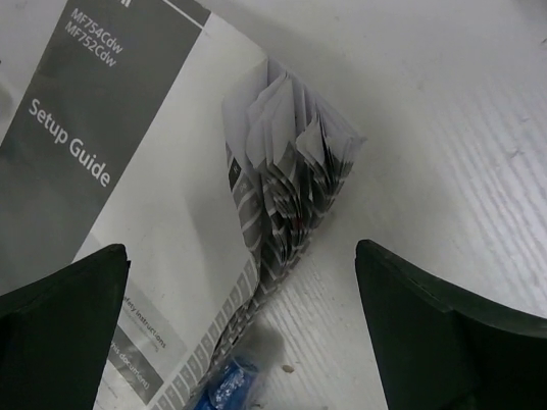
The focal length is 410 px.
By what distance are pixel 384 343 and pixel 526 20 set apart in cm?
12.9

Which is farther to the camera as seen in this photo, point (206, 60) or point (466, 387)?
point (206, 60)

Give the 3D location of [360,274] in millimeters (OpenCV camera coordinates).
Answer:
(31, 25, 144)

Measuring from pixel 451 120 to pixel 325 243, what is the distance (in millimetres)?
73

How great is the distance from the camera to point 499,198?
0.525ft

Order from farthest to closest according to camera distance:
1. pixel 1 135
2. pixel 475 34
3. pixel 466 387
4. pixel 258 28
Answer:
pixel 1 135 → pixel 258 28 → pixel 475 34 → pixel 466 387

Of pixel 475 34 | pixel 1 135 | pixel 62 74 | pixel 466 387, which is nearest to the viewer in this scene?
pixel 466 387

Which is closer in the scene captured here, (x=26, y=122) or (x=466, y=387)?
(x=466, y=387)

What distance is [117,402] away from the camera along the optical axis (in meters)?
0.20

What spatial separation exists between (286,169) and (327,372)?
4.33 inches

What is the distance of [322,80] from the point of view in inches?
6.93

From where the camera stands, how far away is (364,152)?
0.17 m

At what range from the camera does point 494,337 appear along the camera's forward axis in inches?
2.57

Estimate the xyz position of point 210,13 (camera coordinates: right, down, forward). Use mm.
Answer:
(-27, -83, 172)

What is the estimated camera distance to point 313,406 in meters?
0.19

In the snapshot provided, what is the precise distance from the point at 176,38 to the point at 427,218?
13.6 centimetres

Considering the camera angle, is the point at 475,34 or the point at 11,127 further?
the point at 11,127

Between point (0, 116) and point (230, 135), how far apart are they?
18.3 centimetres

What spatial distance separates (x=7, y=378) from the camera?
0.248 feet

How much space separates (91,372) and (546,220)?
0.547 feet

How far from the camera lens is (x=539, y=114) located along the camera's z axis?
0.15m

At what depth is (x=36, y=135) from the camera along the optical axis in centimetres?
21.9

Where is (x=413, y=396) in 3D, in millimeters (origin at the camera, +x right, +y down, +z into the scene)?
(33, 46, 98)
